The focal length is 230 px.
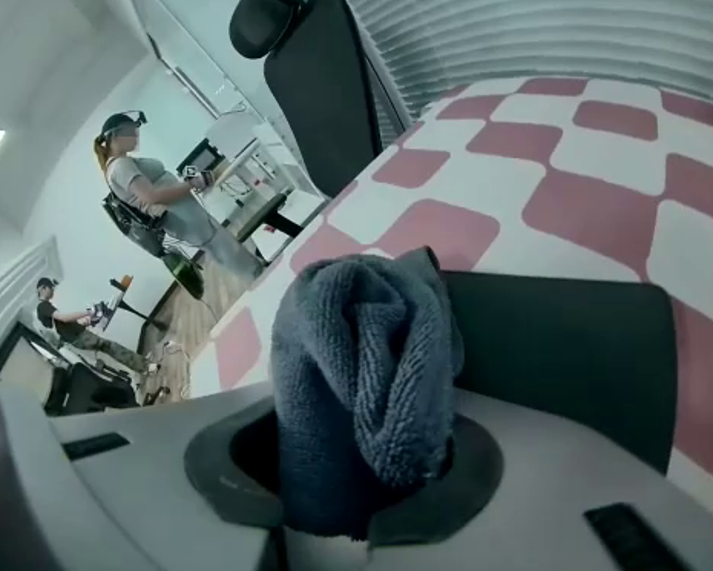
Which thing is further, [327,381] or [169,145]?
[169,145]

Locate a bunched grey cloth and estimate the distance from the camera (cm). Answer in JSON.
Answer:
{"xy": [364, 353], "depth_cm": 6.9}

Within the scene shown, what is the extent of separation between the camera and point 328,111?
42.4cm

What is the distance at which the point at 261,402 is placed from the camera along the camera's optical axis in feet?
0.248

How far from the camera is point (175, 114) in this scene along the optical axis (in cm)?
196.7

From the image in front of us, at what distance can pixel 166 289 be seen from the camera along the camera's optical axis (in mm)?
2897

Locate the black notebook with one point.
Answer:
(572, 339)

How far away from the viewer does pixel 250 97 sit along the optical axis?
3.366ft

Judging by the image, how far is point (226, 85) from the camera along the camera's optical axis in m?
0.993

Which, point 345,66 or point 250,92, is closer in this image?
point 345,66

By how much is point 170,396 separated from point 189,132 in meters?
3.123

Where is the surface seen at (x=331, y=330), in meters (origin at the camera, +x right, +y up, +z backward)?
(-0.007, -0.014, -0.070)

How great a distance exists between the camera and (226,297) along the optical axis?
2036mm

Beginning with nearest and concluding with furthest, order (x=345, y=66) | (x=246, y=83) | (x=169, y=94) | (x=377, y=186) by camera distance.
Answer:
1. (x=377, y=186)
2. (x=345, y=66)
3. (x=246, y=83)
4. (x=169, y=94)

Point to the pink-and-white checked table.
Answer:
[572, 192]

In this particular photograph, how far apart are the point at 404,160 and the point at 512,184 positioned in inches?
5.34

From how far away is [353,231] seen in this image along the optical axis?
22.3 centimetres

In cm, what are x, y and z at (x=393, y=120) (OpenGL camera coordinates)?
(10.1, 42.4, -50.7)

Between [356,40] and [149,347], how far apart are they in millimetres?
3923

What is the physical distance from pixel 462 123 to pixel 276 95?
0.662 m
